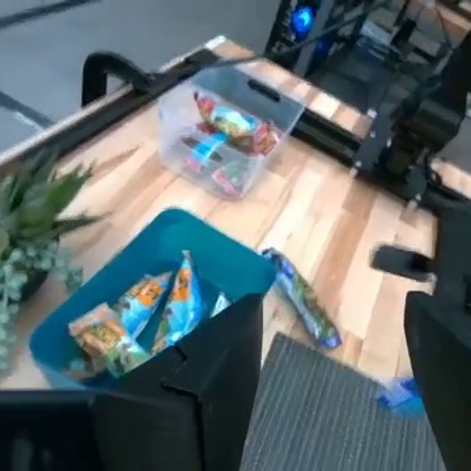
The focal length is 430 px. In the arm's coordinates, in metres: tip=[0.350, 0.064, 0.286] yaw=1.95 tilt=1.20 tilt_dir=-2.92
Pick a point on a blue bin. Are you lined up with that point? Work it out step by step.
Blue bin: pixel (236, 272)
Where the gripper would land if lowered vertically: below the image
Error right in the image: about 0.015 m
Error up in the image: about 0.226 m
Image right, in the arm's axes = (cos(yaw), sin(yaw)) = (cos(1.95), sin(1.95)) = (-0.370, 0.929)
Image up, in the arm's axes = (-sin(yaw), cos(yaw)) = (-0.929, -0.370)
Move = error right * image right + error up * image up = 0.015 * (-0.370, 0.929) + 0.226 * (-0.929, -0.370) = (-0.216, -0.070) m
Target = tip + move = (0.350, 0.064) + (-0.216, -0.070) = (0.134, -0.006) m
Length of the move = sqrt((-0.216)^2 + (-0.070)^2) = 0.227 m
Lined up (within 0.02 m)? 0.227 >= 0.02, so no
